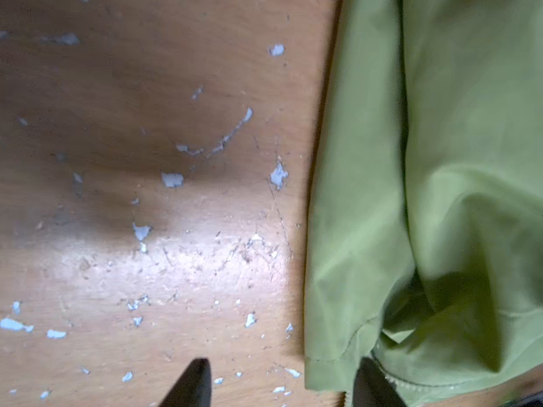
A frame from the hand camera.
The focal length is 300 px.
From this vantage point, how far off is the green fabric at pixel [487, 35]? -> 11.3 centimeters
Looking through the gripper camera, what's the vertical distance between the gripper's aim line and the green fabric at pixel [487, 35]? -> 9.2 centimeters up
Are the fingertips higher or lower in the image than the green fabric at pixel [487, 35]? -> lower
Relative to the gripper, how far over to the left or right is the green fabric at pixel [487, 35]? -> 8.1 centimeters to the right
